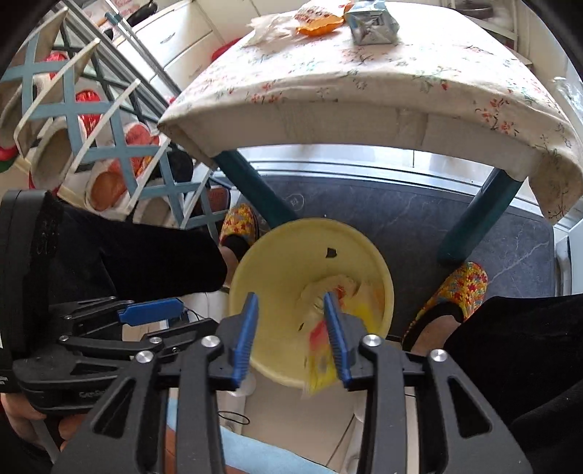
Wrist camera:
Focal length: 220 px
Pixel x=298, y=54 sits 18.7 centimeters from the camera.
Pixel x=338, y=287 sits 44.8 centimeters from the camera.
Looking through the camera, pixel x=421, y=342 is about 30.5 centimeters away.
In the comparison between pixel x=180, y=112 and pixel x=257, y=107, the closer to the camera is pixel x=257, y=107.
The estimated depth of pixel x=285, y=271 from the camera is 40.6 centimeters.
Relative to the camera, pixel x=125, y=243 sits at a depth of 26.3 centimeters.
